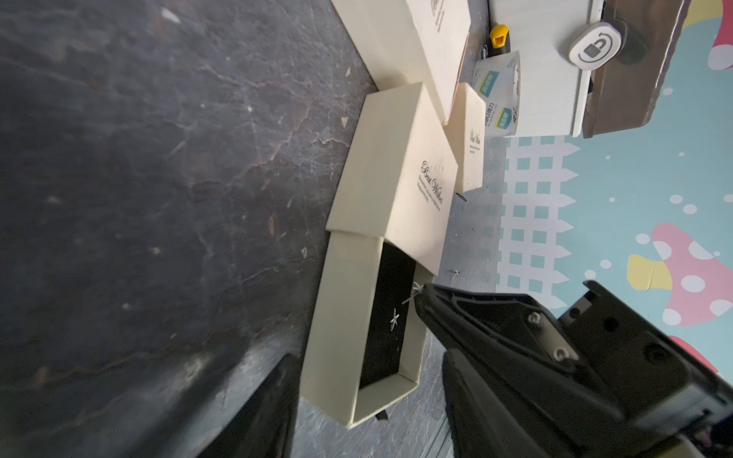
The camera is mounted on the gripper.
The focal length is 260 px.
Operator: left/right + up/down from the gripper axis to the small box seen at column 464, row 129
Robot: The gripper should go 74 mm right and 58 mm up.
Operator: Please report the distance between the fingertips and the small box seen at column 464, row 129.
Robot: Estimated at 174 mm.
